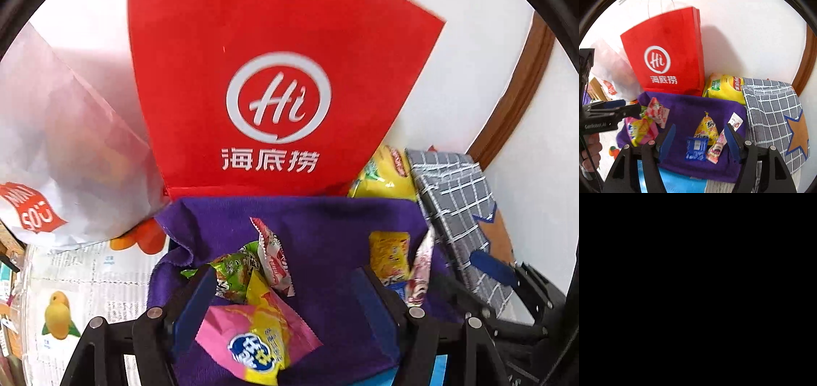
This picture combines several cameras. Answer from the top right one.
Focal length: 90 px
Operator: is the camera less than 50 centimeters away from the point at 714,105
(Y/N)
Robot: Y
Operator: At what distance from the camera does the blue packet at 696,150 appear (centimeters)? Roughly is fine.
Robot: 18 centimeters
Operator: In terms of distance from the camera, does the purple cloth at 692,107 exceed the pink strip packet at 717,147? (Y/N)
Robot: Y
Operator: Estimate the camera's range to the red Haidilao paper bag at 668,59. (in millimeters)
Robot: 197 millimeters
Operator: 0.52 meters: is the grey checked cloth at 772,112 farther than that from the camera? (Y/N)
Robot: N
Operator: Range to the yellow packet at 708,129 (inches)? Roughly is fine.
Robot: 8 inches
